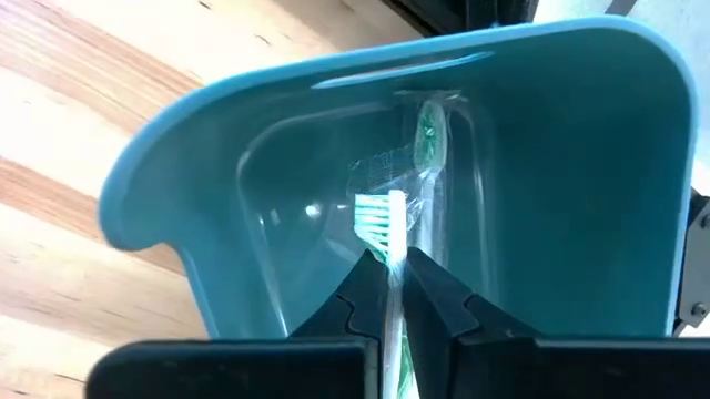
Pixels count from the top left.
(1) How far away from the viewer does the spot at (419, 351) sit? Give it in millimetres. Answer in JSON.
Solution: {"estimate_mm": 78}
(2) How far away from the viewer does the spot at (322, 310) sit? Give it in millimetres. Answer in JSON.
Solution: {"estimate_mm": 67}
(3) How far away from the viewer does the spot at (523, 233) sit? Give it in millimetres. Answer in JSON.
Solution: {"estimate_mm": 146}
